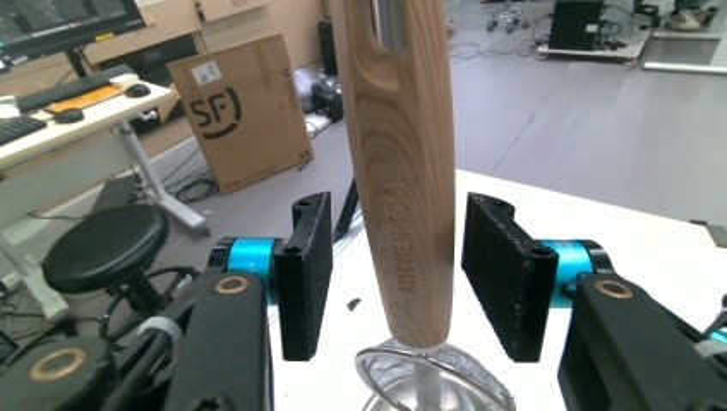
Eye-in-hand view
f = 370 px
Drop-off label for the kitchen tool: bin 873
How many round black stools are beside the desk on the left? There is one round black stool beside the desk.
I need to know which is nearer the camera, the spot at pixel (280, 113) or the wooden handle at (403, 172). wooden handle at (403, 172)
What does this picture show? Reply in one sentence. A robot gripper's two black jaws are on either side of a wooden-handled kitchen tool above a white table, with a desk, a stool and a cardboard box in the background.
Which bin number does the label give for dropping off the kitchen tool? The label gives bin 873.
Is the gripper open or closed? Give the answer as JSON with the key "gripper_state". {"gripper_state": "open"}
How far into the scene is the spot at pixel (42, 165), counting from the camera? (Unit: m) 1.45
